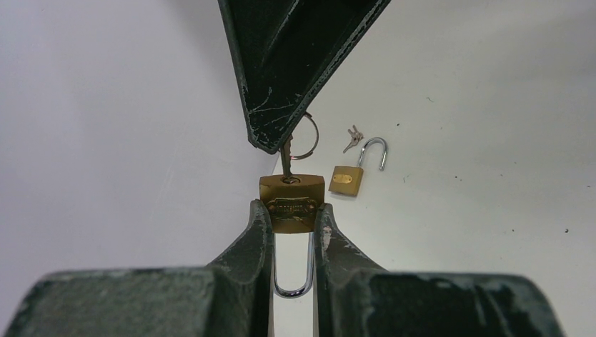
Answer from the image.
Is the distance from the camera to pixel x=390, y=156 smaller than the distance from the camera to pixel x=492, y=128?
no
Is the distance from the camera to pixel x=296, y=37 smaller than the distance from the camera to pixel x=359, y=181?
yes
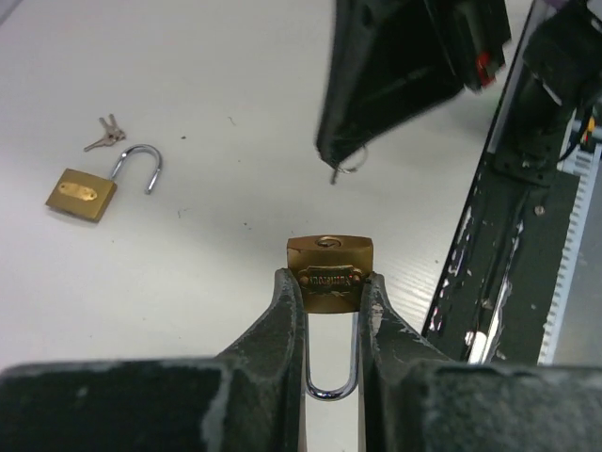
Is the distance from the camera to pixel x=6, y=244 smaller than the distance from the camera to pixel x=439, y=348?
no
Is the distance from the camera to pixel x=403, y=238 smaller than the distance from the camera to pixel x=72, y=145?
yes
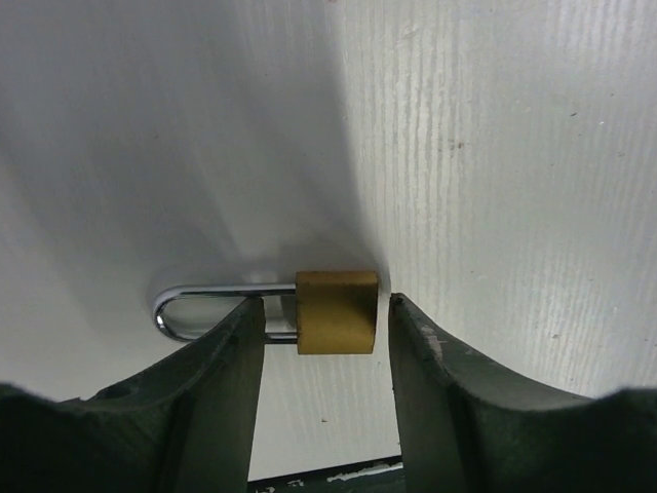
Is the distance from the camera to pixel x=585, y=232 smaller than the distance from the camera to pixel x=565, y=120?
no
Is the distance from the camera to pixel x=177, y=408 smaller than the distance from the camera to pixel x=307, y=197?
yes
